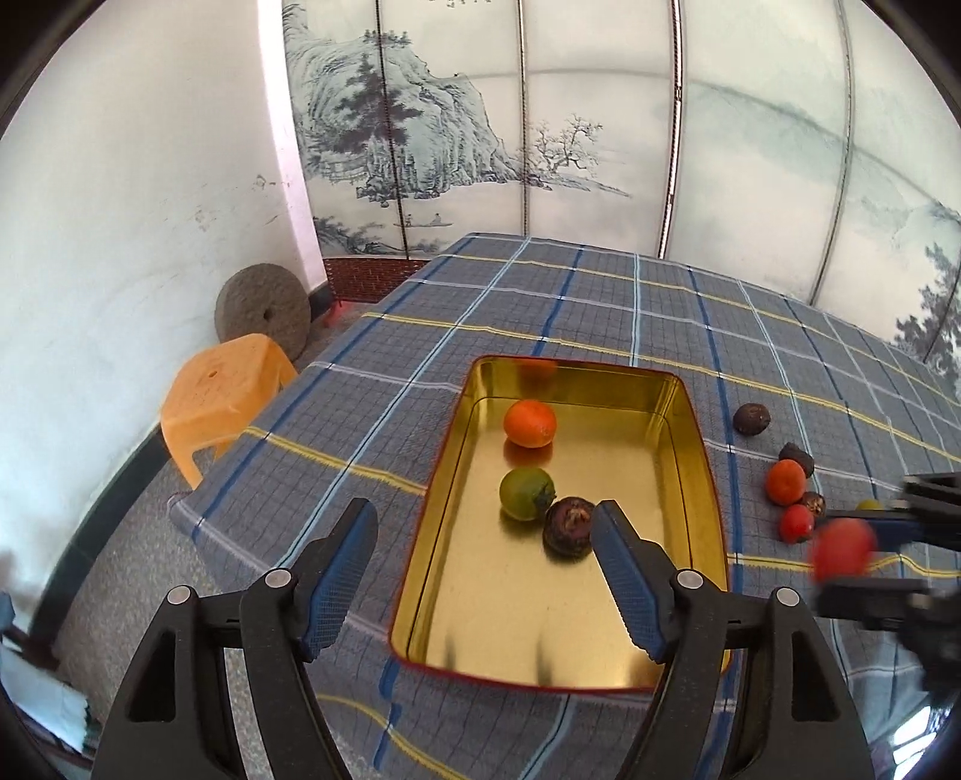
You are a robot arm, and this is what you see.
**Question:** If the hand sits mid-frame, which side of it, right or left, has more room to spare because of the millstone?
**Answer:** Right.

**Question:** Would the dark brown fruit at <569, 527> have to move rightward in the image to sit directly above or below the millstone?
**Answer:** No.

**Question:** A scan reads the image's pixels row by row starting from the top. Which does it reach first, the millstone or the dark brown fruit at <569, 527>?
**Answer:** The millstone.

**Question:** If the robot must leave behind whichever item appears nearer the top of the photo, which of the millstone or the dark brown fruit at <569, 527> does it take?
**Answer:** The dark brown fruit.

